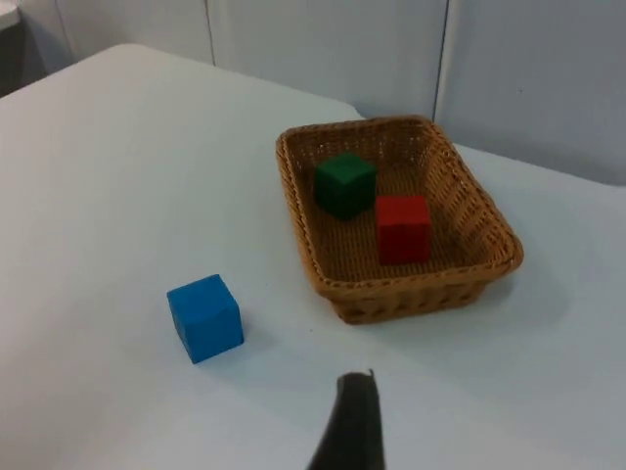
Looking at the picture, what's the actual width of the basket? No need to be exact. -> 197mm
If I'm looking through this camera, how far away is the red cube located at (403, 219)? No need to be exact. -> 571mm
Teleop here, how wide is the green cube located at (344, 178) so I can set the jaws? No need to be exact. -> 67mm
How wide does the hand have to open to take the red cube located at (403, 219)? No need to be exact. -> 52mm
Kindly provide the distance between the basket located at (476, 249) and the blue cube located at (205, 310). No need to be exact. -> 269mm
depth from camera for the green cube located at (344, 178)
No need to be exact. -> 632mm
